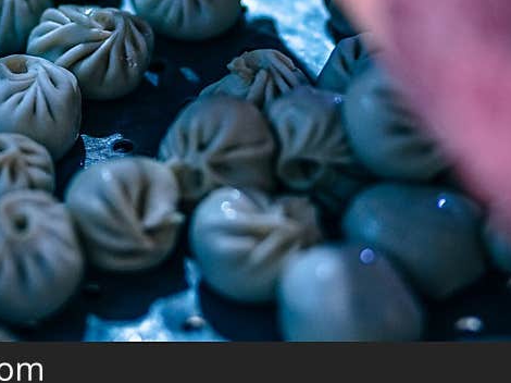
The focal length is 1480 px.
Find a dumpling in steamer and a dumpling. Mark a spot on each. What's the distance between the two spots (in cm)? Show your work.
Dumpling in steamer: at (96, 48), depth ≈ 57.8 cm
Dumpling: at (346, 297), depth ≈ 47.5 cm
Offset across the image ≈ 11.8 cm
Depth offset = 57.8 - 47.5 = 10.3 cm
Total distance = √(offset across the image² + depth offset²) = √(11.8² + 10.3²) = 15.7 cm
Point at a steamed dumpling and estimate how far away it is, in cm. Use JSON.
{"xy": [16, 259], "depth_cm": 48.9}
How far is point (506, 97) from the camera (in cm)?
39.6
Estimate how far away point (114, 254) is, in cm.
50.7
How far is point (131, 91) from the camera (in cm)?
58.5
